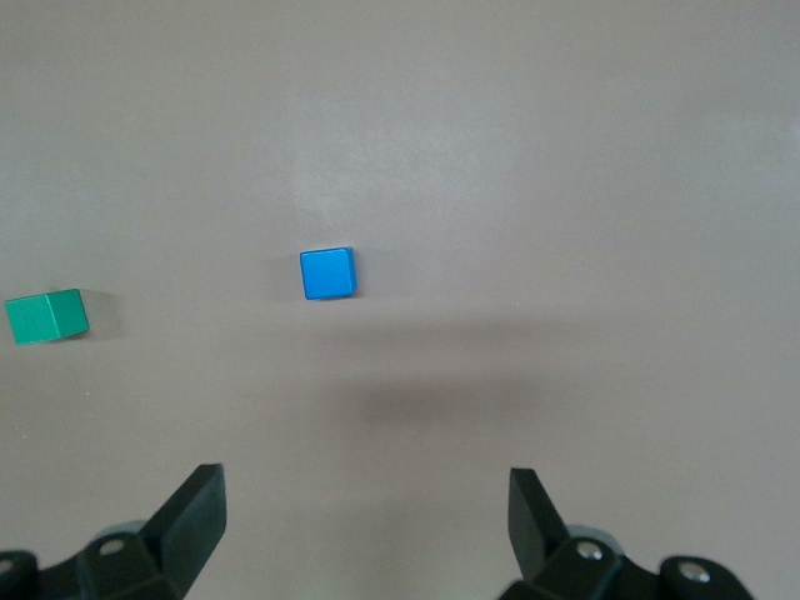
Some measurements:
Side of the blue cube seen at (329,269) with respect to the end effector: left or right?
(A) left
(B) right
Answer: (A) left
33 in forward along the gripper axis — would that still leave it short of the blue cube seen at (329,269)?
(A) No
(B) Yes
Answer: (A) No
